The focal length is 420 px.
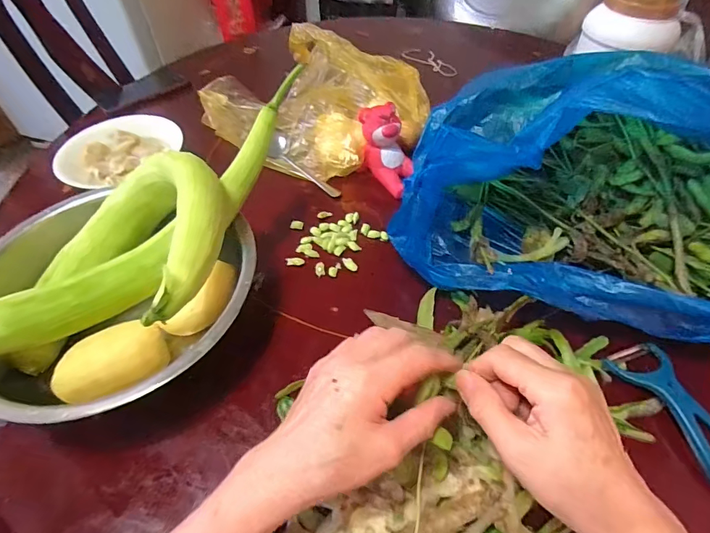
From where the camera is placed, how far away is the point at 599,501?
0.732 ft

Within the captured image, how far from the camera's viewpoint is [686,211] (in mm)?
425

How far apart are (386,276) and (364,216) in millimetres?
97

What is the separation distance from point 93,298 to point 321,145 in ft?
1.16

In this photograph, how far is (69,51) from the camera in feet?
3.12

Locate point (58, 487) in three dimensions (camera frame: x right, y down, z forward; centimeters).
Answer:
(-25.8, 19.2, 36.1)

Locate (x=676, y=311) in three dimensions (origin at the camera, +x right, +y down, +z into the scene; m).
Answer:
(0.301, 0.042, 0.390)

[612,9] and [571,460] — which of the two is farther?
[612,9]

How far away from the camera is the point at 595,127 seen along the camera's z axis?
1.566 ft

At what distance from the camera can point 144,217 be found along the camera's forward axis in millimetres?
460

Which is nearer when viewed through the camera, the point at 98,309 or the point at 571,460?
the point at 571,460

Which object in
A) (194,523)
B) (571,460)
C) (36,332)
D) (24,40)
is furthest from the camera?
(24,40)

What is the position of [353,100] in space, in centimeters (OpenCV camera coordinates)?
(-0.3, -25.7, 64.2)

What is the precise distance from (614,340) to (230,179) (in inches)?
17.17

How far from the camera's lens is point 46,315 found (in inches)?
14.77

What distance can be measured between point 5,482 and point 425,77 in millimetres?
857

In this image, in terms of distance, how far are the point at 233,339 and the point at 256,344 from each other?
2.5 cm

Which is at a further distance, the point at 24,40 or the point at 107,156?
the point at 24,40

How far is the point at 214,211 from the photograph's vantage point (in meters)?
0.37

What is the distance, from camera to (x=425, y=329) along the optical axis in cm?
44.6

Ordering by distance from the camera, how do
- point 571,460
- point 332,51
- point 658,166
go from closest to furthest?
point 571,460 < point 658,166 < point 332,51

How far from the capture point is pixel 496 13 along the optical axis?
125.6 centimetres

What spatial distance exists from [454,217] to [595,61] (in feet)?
0.77
